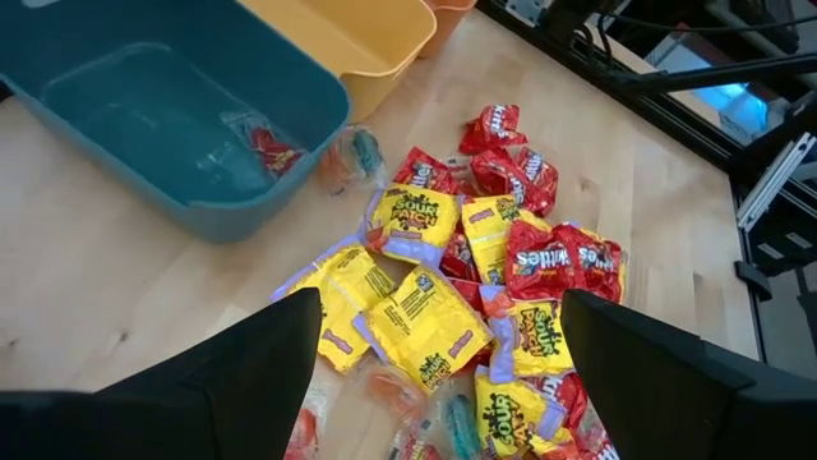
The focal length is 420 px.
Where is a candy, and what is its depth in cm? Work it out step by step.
Pixel: (427, 332)
Edges: (392, 294), (458, 369)
Span in the image = sqrt((458 - 392)**2 + (369 - 294)**2) = 100 px
Actual span ~ 7.3 cm
Distance = focal length * actual span / span in the image = 420 * 7.3 / 100 = 30.7 cm
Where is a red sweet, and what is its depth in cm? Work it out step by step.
Pixel: (492, 132)
Edges: (465, 133), (518, 122)
Span in the image = sqrt((518 - 465)**2 + (133 - 122)**2) = 54 px
Actual span ~ 5.8 cm
Distance = focal length * actual span / span in the image = 420 * 5.8 / 54 = 45.1 cm
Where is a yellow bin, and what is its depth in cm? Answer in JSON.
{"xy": [364, 36], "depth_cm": 43.8}
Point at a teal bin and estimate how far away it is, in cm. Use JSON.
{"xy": [134, 72], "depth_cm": 32.5}
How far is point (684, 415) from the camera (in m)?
0.07
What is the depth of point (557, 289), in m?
0.34
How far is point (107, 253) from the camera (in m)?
0.26
